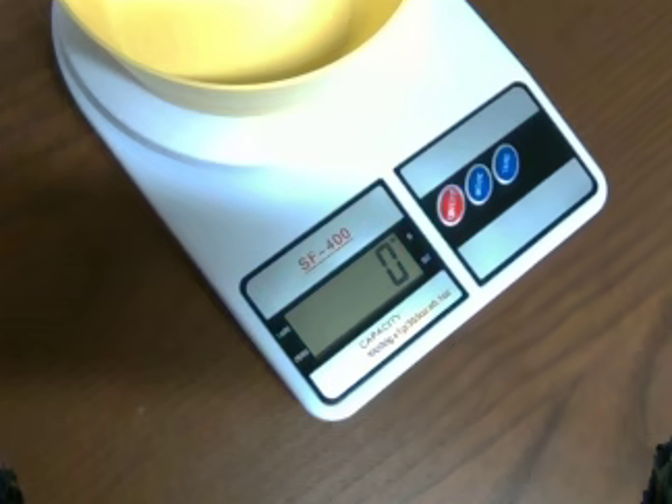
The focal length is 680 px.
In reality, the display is 1.8 cm wide.
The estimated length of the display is 5.1 cm.
